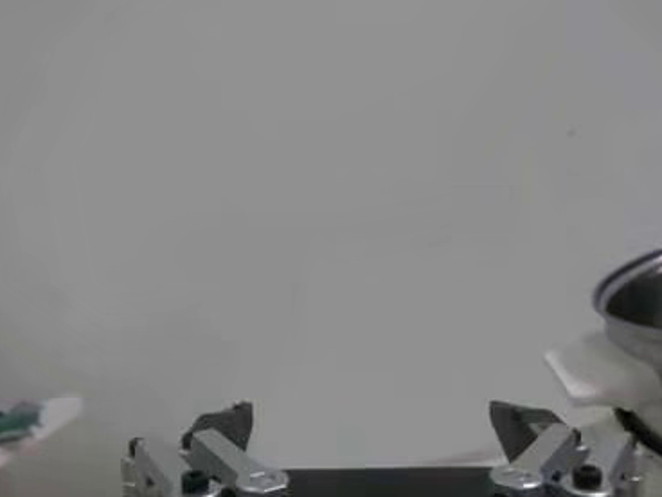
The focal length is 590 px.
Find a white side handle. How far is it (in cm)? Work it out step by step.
Position in the image: (607, 379)
Endpoints: (566, 392), (639, 361)
Span in pixels = sqrt((639 - 566)^2 + (392 - 361)^2) = 79 px
Physical span: about 4.0 cm
Depth = focal length * physical span / span in pixels = 590 * 4.0 / 79 = 29.9 cm
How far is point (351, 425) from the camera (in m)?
0.69
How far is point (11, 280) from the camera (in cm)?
71.9
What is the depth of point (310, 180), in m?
0.65
